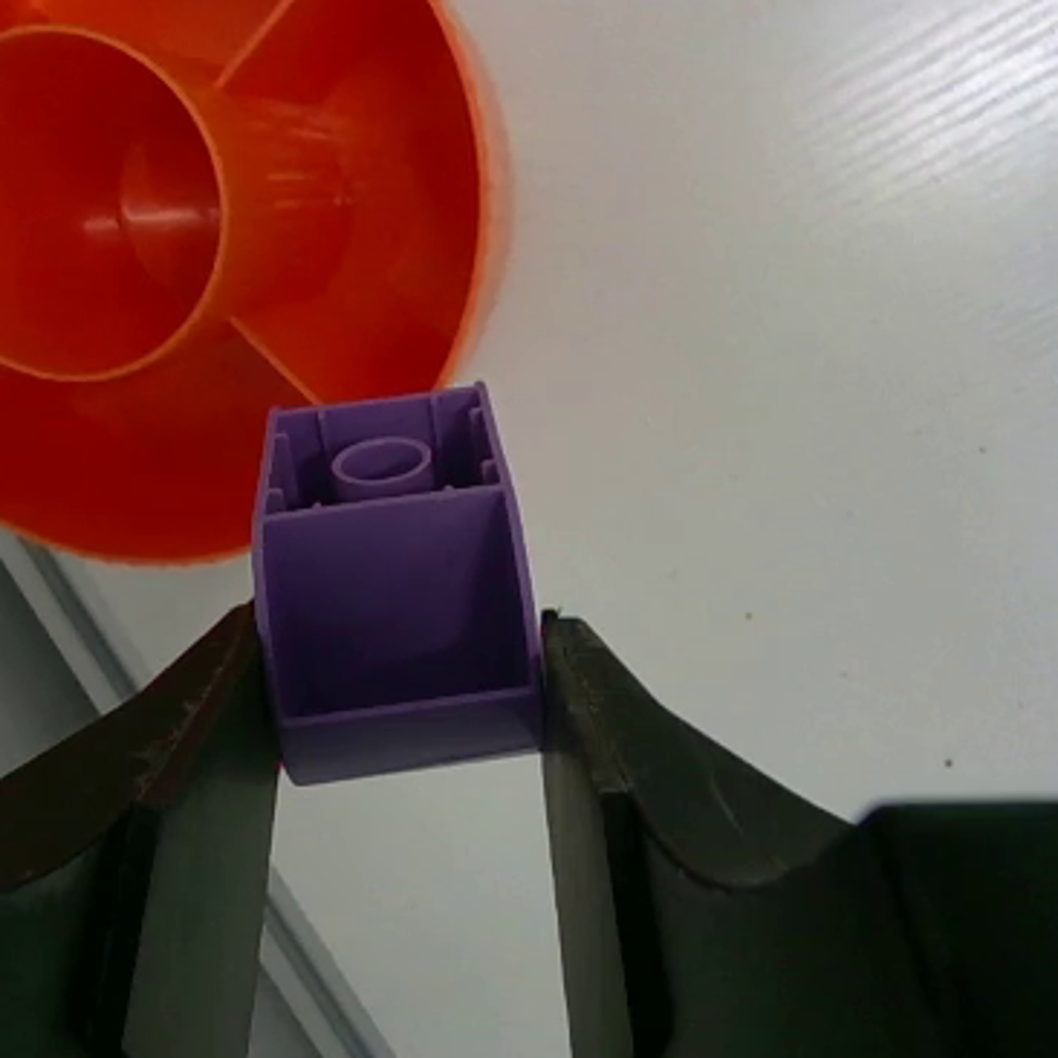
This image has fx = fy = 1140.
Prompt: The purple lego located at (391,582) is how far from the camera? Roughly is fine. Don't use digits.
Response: thirteen centimetres

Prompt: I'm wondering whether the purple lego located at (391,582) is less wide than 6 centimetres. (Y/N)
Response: Y

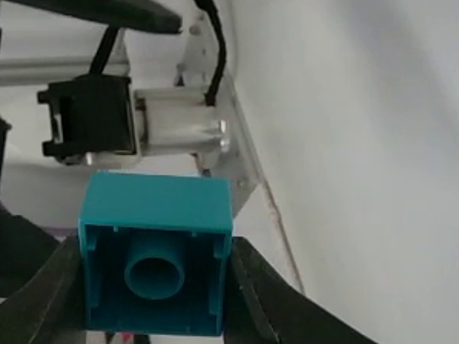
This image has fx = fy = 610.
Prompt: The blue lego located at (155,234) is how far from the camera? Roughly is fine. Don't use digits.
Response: thirteen centimetres

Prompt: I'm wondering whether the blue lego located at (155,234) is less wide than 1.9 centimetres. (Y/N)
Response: N

